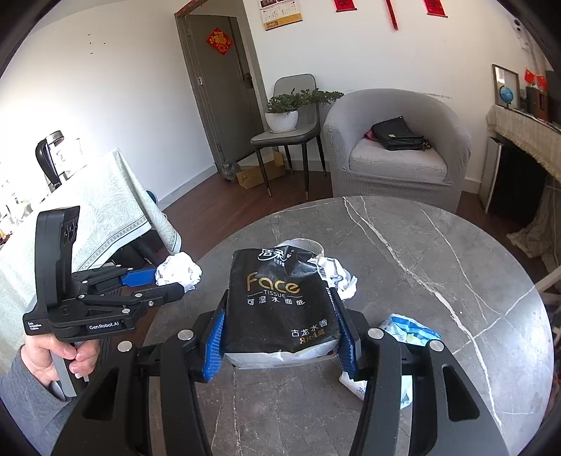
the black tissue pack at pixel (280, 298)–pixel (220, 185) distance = 6.6 feet
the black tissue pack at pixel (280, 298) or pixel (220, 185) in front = the black tissue pack at pixel (280, 298)
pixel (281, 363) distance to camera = 0.3 feet
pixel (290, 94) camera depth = 4.3 feet
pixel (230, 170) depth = 6.0 feet
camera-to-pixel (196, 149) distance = 6.7 feet
